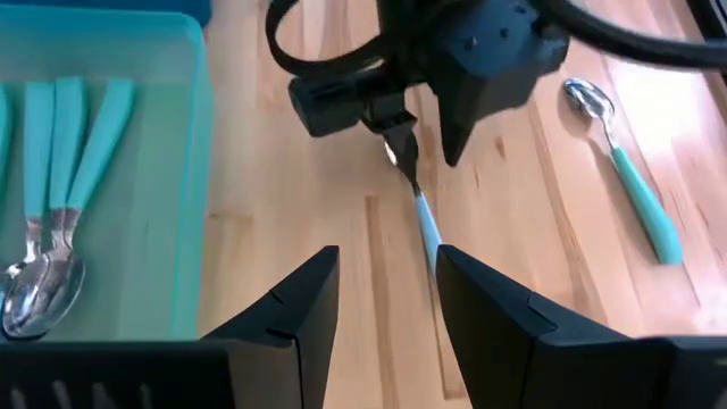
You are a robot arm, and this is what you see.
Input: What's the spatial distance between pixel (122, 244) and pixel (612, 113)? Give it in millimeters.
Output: roughly 446 mm
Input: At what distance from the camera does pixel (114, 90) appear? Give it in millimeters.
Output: roughly 293 mm
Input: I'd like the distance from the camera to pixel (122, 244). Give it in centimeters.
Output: roughly 26 cm
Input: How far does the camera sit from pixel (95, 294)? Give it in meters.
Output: roughly 0.25 m
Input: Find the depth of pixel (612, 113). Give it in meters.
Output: roughly 0.36 m
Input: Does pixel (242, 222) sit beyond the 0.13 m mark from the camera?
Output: yes
